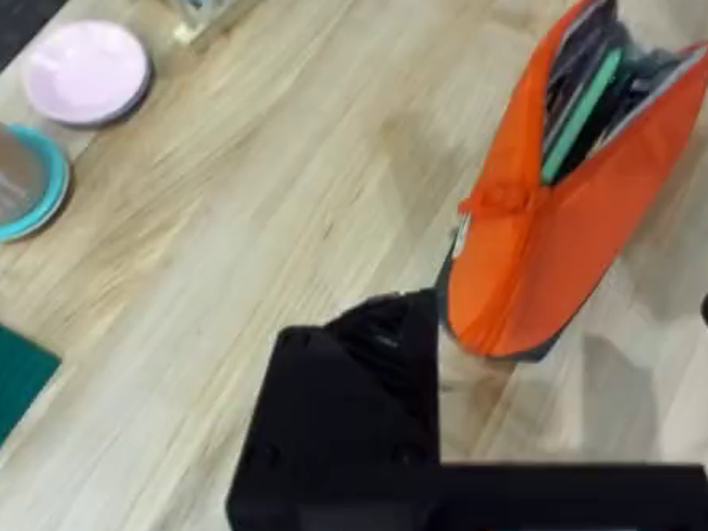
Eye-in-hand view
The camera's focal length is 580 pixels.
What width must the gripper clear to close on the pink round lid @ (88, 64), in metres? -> 0.083 metres
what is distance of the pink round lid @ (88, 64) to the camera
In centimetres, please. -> 39.7 centimetres
